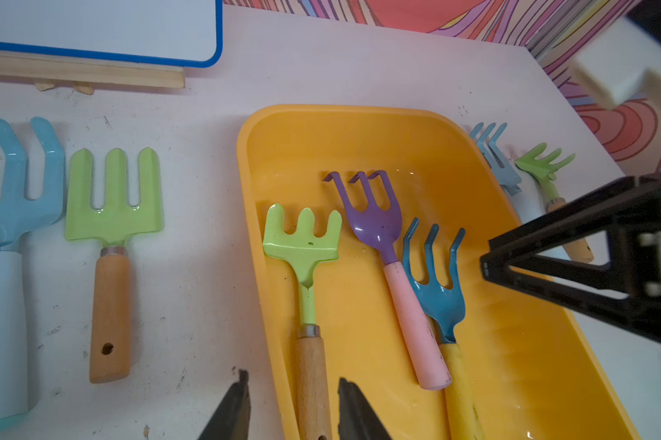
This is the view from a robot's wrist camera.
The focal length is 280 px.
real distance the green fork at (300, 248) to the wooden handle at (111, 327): 6.0 inches
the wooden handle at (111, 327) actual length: 3.2 inches
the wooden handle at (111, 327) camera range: 7.1 inches
